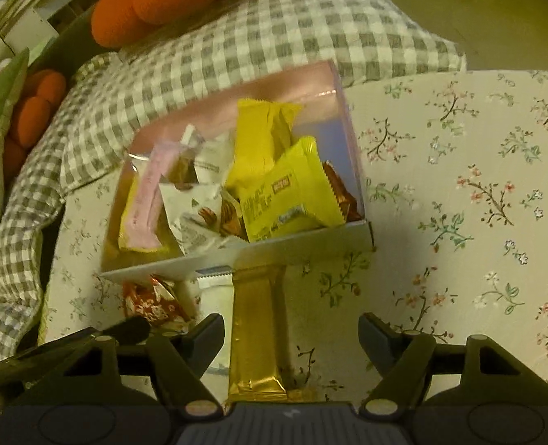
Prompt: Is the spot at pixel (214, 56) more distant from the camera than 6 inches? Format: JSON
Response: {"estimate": true}

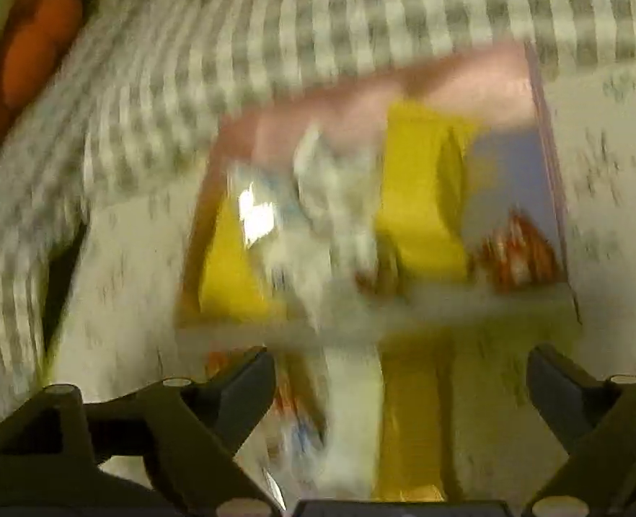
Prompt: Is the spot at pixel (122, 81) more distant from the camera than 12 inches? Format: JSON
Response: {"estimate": true}

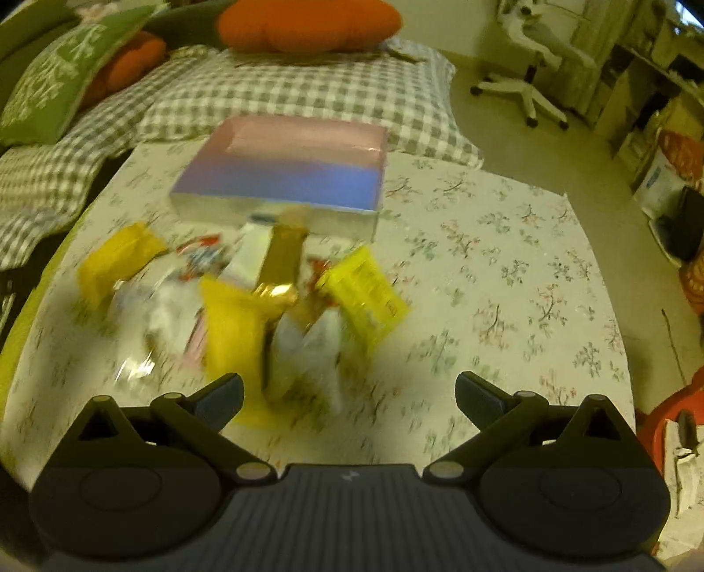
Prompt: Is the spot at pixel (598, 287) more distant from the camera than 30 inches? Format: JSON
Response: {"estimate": false}

